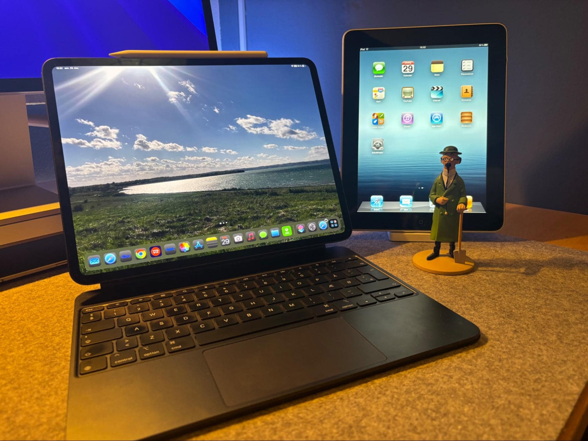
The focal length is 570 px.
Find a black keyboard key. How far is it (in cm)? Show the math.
Location: (252, 327)
Edges: (197, 340), (310, 312)
Apparent size = sqrt((310 - 197)^2 + (340 - 312)^2) = 116 px
True size: about 9.3 cm
Distance = focal length * true size / apparent size = 570 * 9.3 / 116 = 45.7 cm
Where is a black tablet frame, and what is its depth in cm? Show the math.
Location: (188, 260)
Edges: (54, 161), (341, 187)
Apparent size = sqrt((341 - 54)^2 + (187 - 161)^2) = 288 px
True size: about 26.7 cm
Distance = focal length * true size / apparent size = 570 * 26.7 / 288 = 52.8 cm
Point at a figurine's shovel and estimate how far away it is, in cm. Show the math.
Location: (459, 251)
Edges: (459, 262), (462, 211)
Apparent size = sqrt((462 - 459)^2 + (262 - 211)^2) = 51 px
True size: about 5.3 cm
Distance = focal length * true size / apparent size = 570 * 5.3 / 51 = 59.2 cm
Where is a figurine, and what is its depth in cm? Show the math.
Location: (447, 201)
Edges: (437, 255), (451, 145)
Apparent size = sqrt((451 - 437)^2 + (255 - 145)^2) = 111 px
True size: about 11.3 cm
Distance = focal length * true size / apparent size = 570 * 11.3 / 111 = 58.0 cm
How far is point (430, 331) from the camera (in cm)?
44.4
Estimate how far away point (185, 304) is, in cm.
48.0
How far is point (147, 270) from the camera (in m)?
0.525
